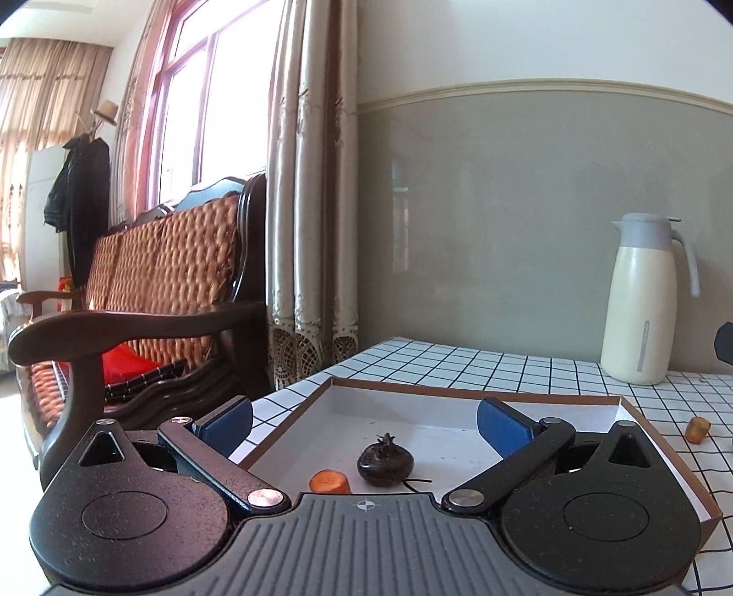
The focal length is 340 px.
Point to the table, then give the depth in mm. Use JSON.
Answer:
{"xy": [481, 367], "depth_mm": 530}

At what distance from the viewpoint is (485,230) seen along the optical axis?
2.031ft

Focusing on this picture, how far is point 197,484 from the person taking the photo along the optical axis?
0.060 metres

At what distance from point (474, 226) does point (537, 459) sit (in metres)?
0.620

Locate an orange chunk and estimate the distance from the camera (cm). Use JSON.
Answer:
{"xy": [330, 482], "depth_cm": 21.4}

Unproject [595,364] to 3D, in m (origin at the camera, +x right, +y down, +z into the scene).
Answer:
(0.410, 0.086, 0.509)

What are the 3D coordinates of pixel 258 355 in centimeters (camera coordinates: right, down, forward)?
(-25.1, 9.1, 76.6)

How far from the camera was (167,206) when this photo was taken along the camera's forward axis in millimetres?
1106

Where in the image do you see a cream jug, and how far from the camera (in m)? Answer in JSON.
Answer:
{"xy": [639, 302], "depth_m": 0.391}

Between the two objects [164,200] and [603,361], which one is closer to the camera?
[603,361]

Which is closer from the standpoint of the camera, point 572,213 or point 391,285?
point 572,213

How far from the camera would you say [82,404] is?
0.413m

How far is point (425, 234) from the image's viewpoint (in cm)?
68.4

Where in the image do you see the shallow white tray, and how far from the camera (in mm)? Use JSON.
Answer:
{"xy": [458, 399], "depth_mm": 328}

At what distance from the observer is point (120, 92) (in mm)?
1405

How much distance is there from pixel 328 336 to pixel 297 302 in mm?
101

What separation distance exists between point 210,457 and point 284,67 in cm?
85.4

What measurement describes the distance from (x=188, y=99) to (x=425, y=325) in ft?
5.226

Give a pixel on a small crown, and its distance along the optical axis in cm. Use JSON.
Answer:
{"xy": [386, 464], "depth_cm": 24.2}

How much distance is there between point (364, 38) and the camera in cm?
68.8

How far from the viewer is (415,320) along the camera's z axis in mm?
719
